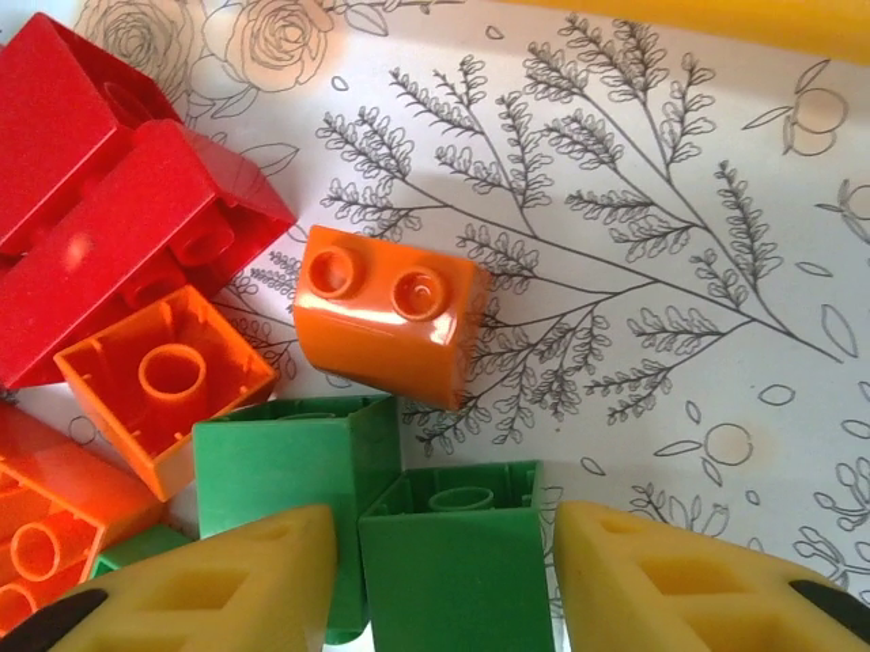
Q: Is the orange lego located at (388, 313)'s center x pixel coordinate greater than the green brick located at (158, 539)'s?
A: yes
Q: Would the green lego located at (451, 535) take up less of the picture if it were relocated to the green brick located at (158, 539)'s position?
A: yes
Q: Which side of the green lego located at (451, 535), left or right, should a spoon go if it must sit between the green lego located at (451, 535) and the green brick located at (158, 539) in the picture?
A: left
